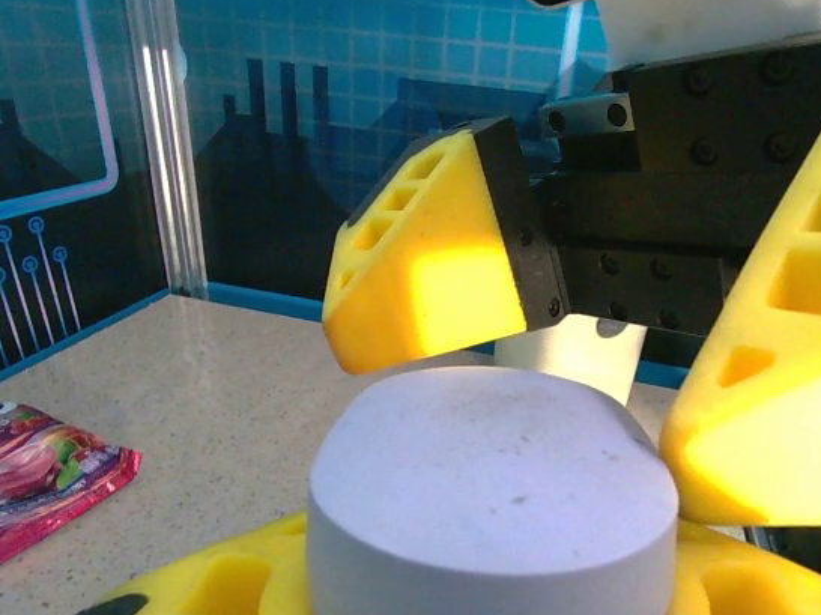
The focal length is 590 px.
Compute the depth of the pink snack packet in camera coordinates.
42.8 cm
